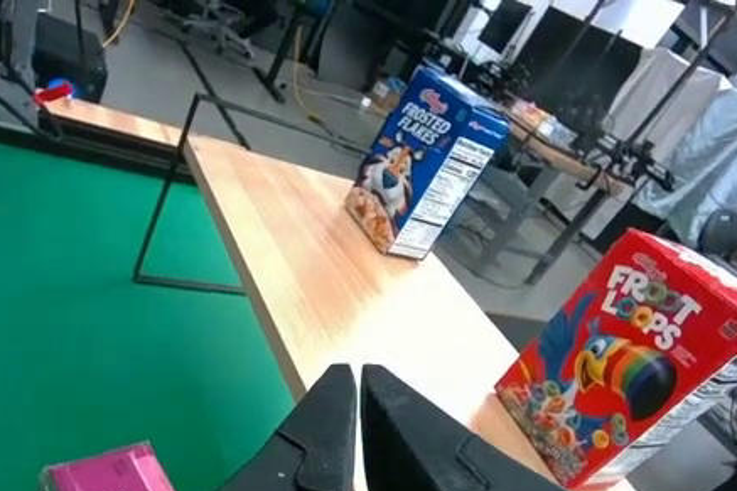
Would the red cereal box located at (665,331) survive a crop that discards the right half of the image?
no
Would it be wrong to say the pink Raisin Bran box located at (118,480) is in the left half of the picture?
no
